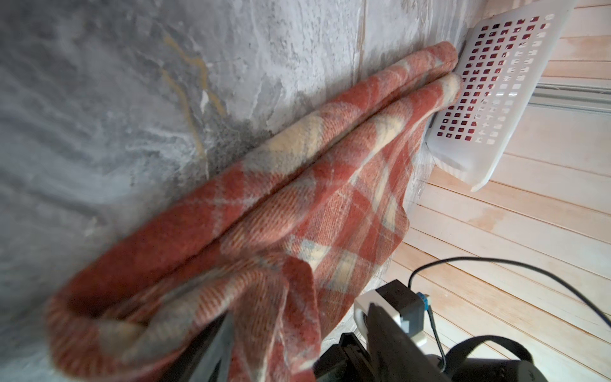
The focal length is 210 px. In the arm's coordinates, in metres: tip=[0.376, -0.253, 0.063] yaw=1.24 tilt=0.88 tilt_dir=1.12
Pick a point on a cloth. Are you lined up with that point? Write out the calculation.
Cloth: at (312, 231)
Where the gripper would land if lowered vertically: (236, 261)
Error right in the picture ≈ 0.046 m
Error up in the picture ≈ 0.000 m
Picture right, in the arm's axes = (cos(yaw), sin(yaw)) = (cos(1.24), sin(1.24)) = (0.325, 0.946)
Picture up, in the arm's axes = (-sin(yaw), cos(yaw)) = (-0.946, 0.325)
Move = error right · picture right + error up · picture up = 0.046 · (0.325, 0.946) + 0.000 · (-0.946, 0.325) = (0.015, 0.044) m
New position = tip + move = (0.376, -0.253) + (0.015, 0.044) = (0.391, -0.209) m
Distance to move = √(0.015² + 0.044²) = 0.046 m
Lined up (within 0.02 m)? 0.046 ≥ 0.02, so no
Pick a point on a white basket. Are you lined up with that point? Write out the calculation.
White basket: at (512, 40)
Where the gripper would land if lowered vertically: (236, 261)
Error right in the picture ≈ 0.422 m
Error up in the picture ≈ 0.104 m
Picture right, in the arm's axes = (cos(yaw), sin(yaw)) = (cos(1.24), sin(1.24)) = (0.325, 0.946)
Picture up, in the arm's axes = (-sin(yaw), cos(yaw)) = (-0.946, 0.325)
Move = error right · picture right + error up · picture up = 0.422 · (0.325, 0.946) + 0.104 · (-0.946, 0.325) = (0.039, 0.433) m
New position = tip + move = (0.376, -0.253) + (0.039, 0.433) = (0.415, 0.180) m
Distance to move = √(0.039² + 0.433²) = 0.435 m
Lined up (within 0.02 m)? 0.435 ≥ 0.02, so no
